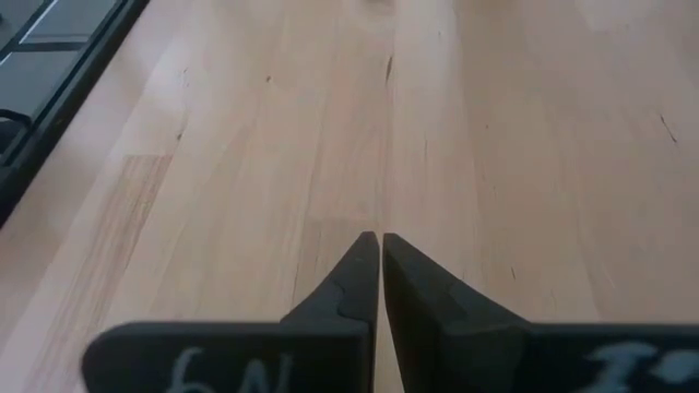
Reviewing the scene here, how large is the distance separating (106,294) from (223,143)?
0.107 metres

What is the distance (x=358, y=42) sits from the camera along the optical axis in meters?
0.271

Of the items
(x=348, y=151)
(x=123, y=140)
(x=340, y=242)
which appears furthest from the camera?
(x=123, y=140)

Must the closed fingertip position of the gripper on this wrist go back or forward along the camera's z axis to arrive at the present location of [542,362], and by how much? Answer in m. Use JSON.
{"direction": "back", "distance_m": 0.073}

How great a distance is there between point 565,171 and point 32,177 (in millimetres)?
331

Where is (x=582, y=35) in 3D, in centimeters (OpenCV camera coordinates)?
(16.6, -11.4, 25.2)

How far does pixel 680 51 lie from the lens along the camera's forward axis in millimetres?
235

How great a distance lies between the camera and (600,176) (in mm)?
193

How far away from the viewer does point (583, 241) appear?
175mm

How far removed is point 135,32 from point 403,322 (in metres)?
0.346

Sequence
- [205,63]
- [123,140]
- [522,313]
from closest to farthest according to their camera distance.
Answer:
[522,313]
[123,140]
[205,63]

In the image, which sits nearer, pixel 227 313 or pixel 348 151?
pixel 227 313

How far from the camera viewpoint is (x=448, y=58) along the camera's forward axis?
25.2 centimetres

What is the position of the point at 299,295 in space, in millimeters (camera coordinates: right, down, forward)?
(-24, 49, 174)

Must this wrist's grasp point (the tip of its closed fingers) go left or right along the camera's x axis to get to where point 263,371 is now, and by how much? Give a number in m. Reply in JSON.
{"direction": "left", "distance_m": 0.019}

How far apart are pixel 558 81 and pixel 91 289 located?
30.3 centimetres

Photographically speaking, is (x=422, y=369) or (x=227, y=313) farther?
(x=227, y=313)

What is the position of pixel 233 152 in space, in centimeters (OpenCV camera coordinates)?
(-7.3, -2.8, 22.6)

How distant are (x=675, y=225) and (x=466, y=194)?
0.100 m

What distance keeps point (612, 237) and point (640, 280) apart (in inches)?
0.87

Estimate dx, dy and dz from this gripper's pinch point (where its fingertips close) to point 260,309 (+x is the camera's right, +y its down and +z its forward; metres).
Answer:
(-0.053, 0.037, 0.063)

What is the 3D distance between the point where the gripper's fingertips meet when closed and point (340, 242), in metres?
0.080

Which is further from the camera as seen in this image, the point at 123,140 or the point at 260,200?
the point at 123,140

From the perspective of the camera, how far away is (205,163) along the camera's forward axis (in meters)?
0.223

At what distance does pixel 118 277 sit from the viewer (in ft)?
0.618

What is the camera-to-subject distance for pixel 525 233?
7.08 inches

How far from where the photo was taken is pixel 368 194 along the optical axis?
200mm
